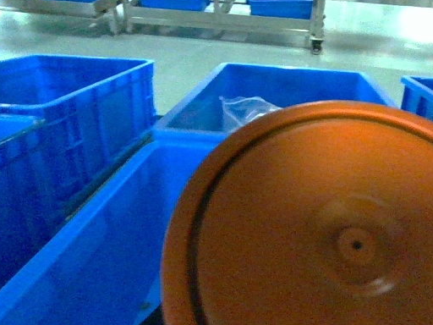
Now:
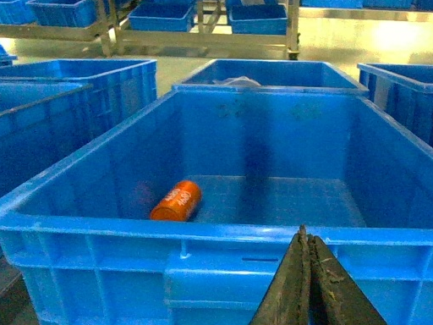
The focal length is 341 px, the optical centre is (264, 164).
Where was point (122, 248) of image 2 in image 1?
out of view
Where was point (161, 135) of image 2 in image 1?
[122, 233]
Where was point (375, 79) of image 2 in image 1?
[427, 104]
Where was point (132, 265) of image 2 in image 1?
out of view
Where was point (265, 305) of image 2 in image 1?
on the gripper
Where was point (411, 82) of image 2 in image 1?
out of view
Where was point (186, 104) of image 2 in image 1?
[170, 161]
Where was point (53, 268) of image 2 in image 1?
out of view
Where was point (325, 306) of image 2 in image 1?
on the gripper
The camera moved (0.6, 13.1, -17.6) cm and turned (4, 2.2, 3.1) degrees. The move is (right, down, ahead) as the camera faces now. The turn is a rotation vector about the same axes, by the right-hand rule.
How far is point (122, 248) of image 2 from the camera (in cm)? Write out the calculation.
Match in image 1: out of view, so can't triangulate
Estimated depth ≈ 19.4 cm
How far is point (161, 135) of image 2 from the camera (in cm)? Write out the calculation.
Match in image 1: (122, 233)
Lens distortion: small
With the camera's turn undone = (122, 233) rotated by (-4, -2.2, -3.1) degrees = (108, 268)
Disparity in y = 268 - 135 = 133 px
Pixels from centre = 268 - 164 = 104 px
Depth = (focal length × move down - pixels from centre × move ahead) / disparity = (341 × 13.1 - 104 × (-17.6)) / 133 = (4467.1 - (-1830.4)) / 133 = 6297.5 / 133 = 47.3 cm
